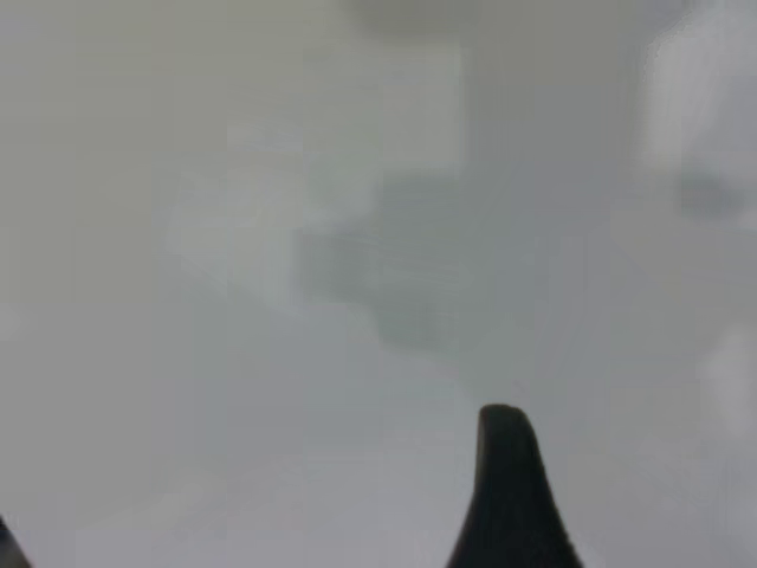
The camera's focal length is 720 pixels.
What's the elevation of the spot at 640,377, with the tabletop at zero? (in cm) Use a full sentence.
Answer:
The spot at 640,377 is 0.0 centimetres above the tabletop.
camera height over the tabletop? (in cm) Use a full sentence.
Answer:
The camera is 24.5 centimetres above the tabletop.
